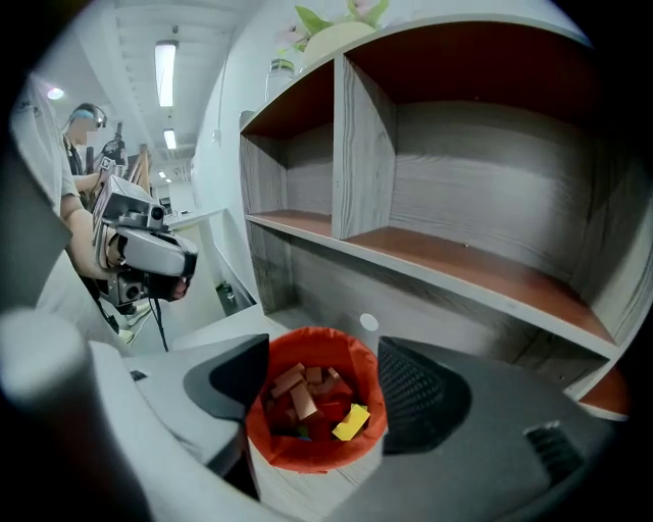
> How far away does the point at (x=272, y=203) sit from the point where this was shot?
38.9 cm
> The point at (x=402, y=176) is it farther from camera than the point at (x=354, y=140)? Write 1 for yes and 0 for no.
1
> Given the point at (x=222, y=198) and the point at (x=401, y=145), return the one farther from the camera.
the point at (x=222, y=198)
> Distance of the point at (x=349, y=245) from camera < 30 cm? Write 1 for yes and 0 for no.
1
> Please report the distance between the lens and the point at (x=265, y=288).
45.1 cm
> Report the point-to-point distance between the point at (x=349, y=245) and the point at (x=222, y=198).
121.1 cm
